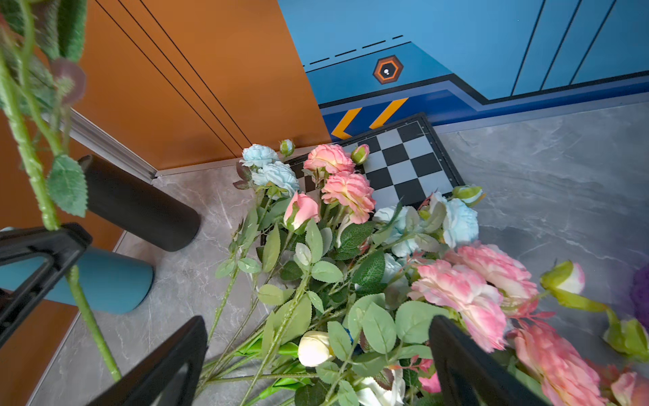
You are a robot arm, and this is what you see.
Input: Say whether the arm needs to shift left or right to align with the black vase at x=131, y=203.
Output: left
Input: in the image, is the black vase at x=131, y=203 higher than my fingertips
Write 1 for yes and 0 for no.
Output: 1
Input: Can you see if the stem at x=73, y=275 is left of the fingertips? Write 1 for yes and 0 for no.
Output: 1
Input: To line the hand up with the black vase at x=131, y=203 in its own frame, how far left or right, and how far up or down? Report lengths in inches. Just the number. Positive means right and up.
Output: (-12.6, -3.7)
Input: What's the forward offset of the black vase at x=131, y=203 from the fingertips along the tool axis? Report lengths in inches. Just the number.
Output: 11.0
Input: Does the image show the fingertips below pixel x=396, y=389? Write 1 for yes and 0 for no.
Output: 0
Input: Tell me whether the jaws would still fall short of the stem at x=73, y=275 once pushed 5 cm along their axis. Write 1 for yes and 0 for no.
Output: 0
